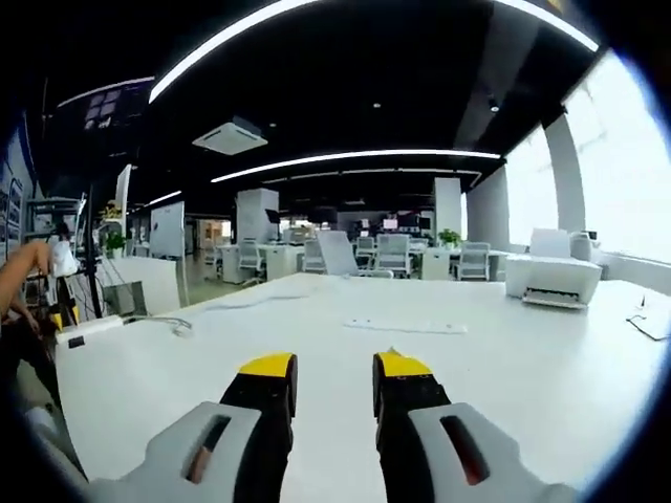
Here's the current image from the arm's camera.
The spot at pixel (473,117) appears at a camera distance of 234 cm.
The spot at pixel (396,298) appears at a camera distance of 73 cm.
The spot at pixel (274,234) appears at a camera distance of 524 cm.
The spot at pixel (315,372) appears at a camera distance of 30 cm.
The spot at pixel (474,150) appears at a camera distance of 326 cm.
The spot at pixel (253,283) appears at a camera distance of 420 cm.
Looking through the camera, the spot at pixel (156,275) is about 148 cm away.
